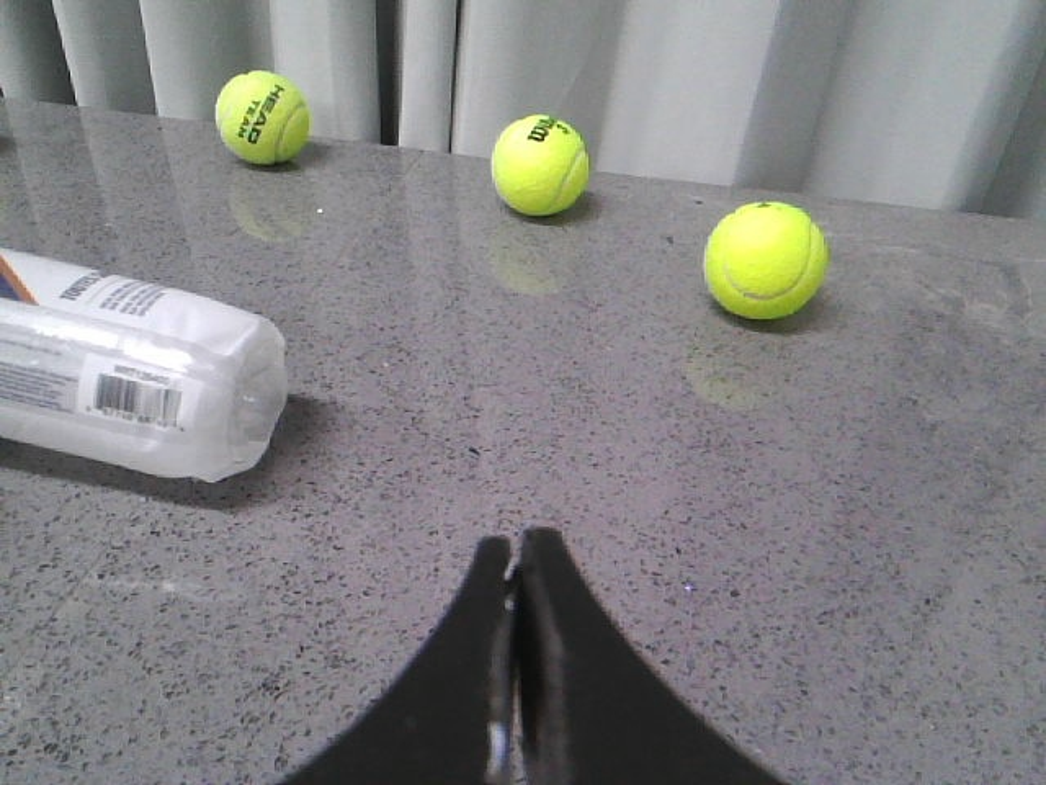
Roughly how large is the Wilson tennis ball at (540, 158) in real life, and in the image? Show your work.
Actual size ≈ 6.6 cm
Edges: (540, 115), (540, 215)
Apparent size = 215 - 115 = 100 px
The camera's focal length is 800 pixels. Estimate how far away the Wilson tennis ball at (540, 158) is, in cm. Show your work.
Distance from the camera = focal length * actual size / apparent size = 800 * 6.6 / 100 = 52.8 cm
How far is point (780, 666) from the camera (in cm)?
28.2
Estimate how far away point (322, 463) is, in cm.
35.1
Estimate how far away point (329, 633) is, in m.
0.28
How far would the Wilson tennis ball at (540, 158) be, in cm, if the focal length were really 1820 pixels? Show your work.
Distance from the camera = focal length * actual size / apparent size = 1820 * 6.6 / 100 = 120.1 cm
